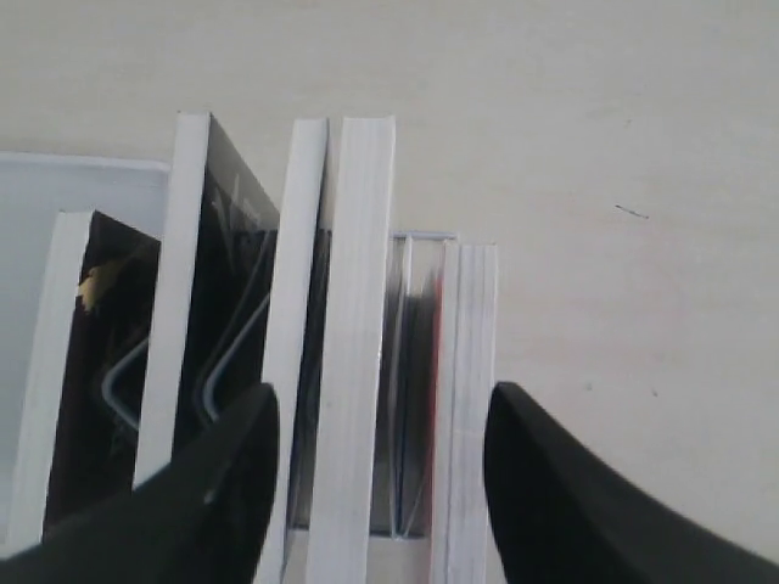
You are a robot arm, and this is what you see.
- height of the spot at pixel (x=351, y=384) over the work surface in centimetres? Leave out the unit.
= 21.3
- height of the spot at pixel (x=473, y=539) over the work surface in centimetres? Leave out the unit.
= 21.0
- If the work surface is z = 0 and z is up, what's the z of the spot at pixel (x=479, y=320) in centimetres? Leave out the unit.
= 21.3
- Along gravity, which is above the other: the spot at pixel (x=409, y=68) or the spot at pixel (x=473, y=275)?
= spot at pixel (x=473, y=275)
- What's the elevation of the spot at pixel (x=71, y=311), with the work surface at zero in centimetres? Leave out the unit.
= 21.2
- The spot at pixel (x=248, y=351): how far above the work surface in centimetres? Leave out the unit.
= 15.2
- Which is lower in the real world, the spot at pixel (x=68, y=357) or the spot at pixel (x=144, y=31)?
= spot at pixel (x=144, y=31)
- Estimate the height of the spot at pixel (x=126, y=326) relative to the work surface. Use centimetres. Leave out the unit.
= 17.4
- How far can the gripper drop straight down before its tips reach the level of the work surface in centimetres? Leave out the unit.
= 27.1
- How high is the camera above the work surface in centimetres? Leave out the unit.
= 39.5
